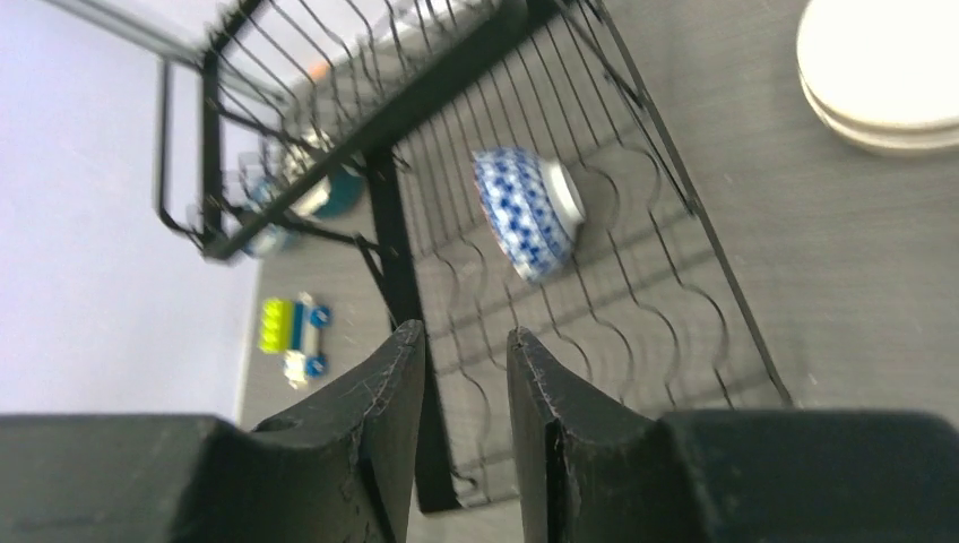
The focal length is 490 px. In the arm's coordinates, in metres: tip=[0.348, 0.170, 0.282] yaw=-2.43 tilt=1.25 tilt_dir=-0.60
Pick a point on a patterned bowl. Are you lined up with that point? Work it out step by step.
Patterned bowl: at (530, 200)
Going straight down, the gripper lands at: (693, 383)
Gap right in the picture: about -0.070 m
Gap up in the picture: about 0.126 m
Picture right, in the arm's axes = (cos(yaw), sin(yaw)) = (cos(-2.43), sin(-2.43)) = (-0.757, -0.653)
Picture up, in the arm's axes = (-sin(yaw), cos(yaw)) = (0.653, -0.757)
Move = gap right * picture right + gap up * picture up = -0.070 * (-0.757, -0.653) + 0.126 * (0.653, -0.757) = (0.135, -0.050) m
Goal = tip + move = (0.348, 0.170) + (0.135, -0.050) = (0.483, 0.120) m
Length of the move = sqrt(0.135^2 + (-0.050)^2) = 0.144 m
Lined up (within 0.02 m)? 0.144 >= 0.02, so no
